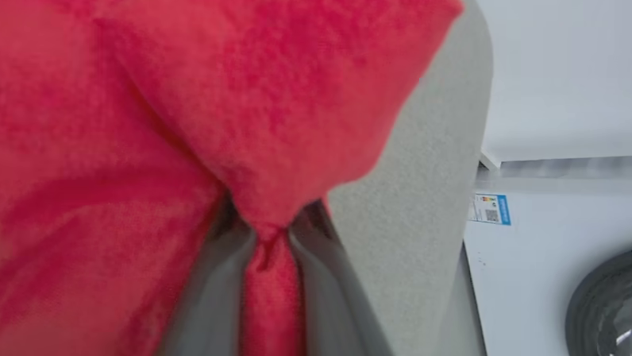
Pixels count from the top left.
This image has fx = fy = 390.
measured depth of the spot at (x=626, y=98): 677 millimetres.
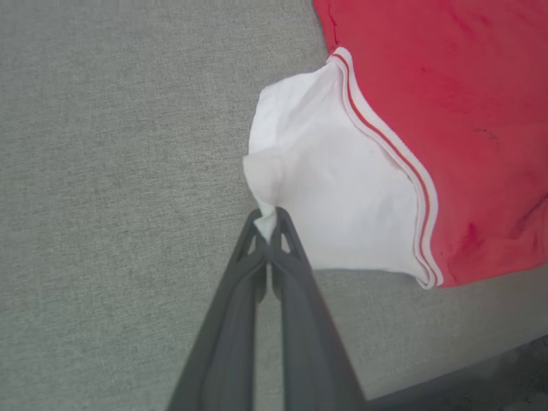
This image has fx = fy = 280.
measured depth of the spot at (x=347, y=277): 168 millimetres.
